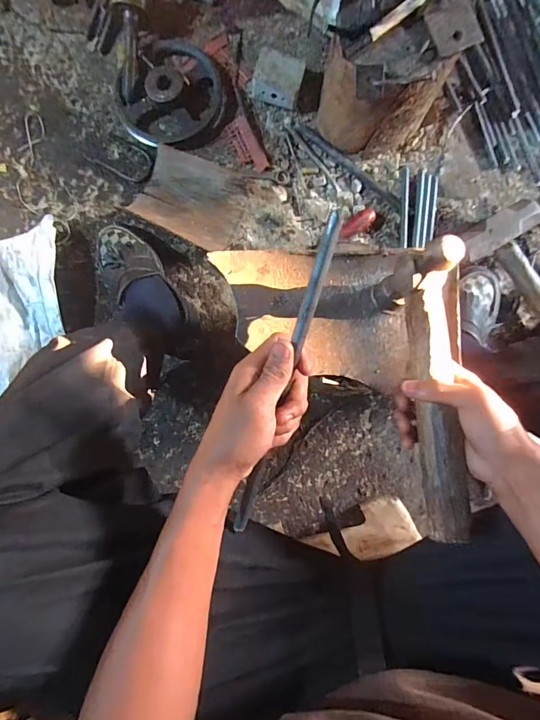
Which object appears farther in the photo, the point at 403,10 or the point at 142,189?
the point at 142,189

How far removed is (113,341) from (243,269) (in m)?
0.190

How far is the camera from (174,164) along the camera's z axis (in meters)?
0.686

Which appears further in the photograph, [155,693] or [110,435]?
[110,435]

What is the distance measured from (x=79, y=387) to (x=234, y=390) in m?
0.212

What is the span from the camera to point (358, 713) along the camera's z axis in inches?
10.78

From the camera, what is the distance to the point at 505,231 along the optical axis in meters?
0.644

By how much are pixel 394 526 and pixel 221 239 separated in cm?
55.7

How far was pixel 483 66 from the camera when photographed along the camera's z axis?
706 millimetres

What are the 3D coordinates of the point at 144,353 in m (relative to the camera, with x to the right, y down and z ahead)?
(-0.172, -0.009, 0.517)

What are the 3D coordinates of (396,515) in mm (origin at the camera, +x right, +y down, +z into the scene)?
(196, 242, 585)

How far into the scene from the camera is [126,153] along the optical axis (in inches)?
27.75

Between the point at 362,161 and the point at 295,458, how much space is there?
1.857ft

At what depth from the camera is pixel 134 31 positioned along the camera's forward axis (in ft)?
2.198

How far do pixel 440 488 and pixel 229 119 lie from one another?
0.708 meters

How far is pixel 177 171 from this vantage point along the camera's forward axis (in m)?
0.690

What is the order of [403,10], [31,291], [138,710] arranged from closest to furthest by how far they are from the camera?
[138,710] → [403,10] → [31,291]

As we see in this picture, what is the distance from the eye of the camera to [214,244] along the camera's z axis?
2.250ft

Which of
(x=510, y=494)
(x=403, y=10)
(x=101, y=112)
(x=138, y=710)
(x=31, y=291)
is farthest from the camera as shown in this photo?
(x=101, y=112)

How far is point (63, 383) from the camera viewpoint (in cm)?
40.6

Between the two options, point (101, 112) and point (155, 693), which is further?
point (101, 112)

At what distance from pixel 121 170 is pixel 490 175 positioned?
27.01 inches

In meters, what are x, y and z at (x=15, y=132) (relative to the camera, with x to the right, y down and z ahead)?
(-0.474, -0.423, 0.703)
